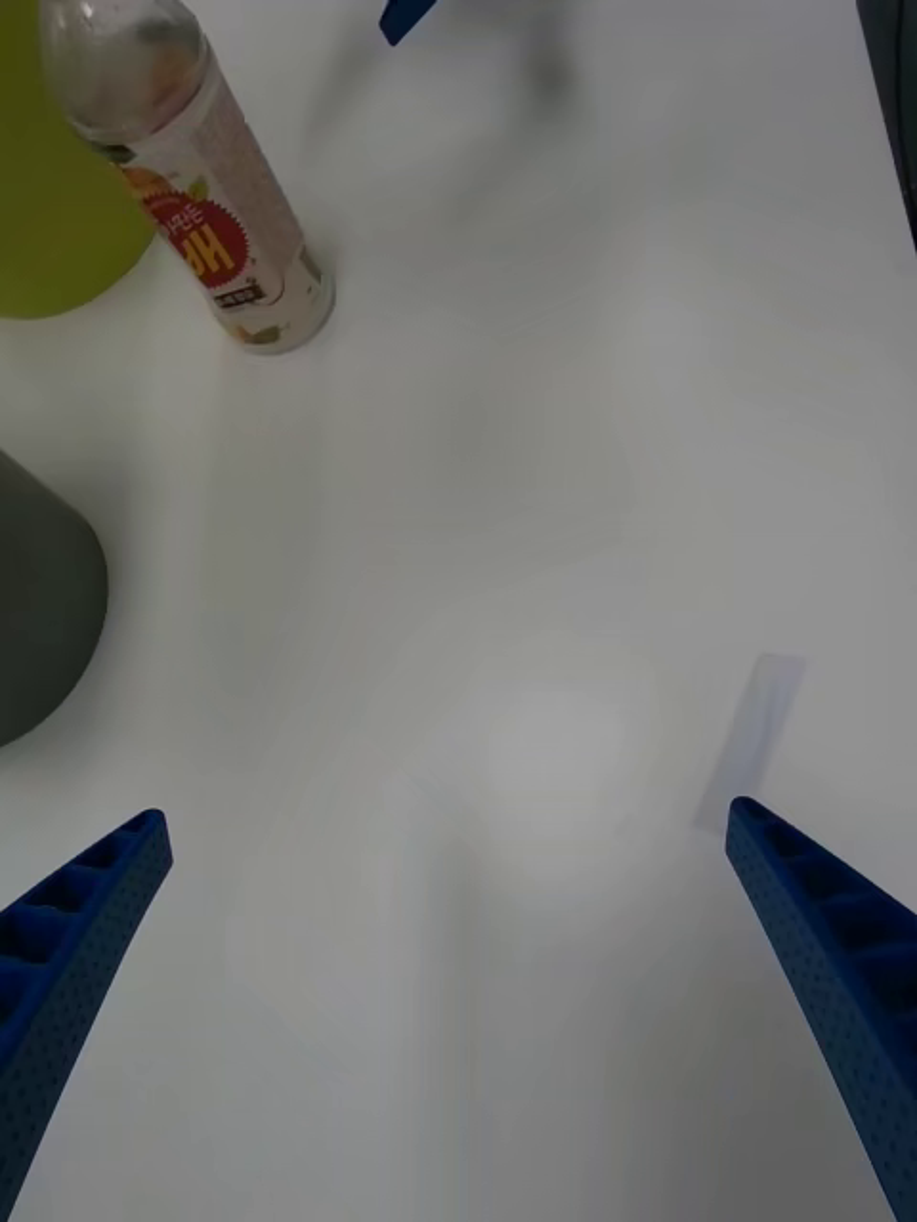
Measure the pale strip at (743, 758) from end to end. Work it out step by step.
True size ≈ 8.3 cm
Endpoints: (714, 834), (785, 655)
Size in the image = sqrt((785 - 714)^2 + (834 - 655)^2) = 193 px
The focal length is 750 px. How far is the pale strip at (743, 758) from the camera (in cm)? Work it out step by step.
Depth = focal length * true size / size in the image = 750 * 8.3 / 193 = 32.3 cm
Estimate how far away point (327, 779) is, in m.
0.349
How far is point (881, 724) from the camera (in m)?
0.306
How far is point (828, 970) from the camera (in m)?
0.110
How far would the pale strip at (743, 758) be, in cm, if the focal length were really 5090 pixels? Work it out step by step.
Depth = focal length * true size / size in the image = 5090 * 8.3 / 193 = 218.9 cm
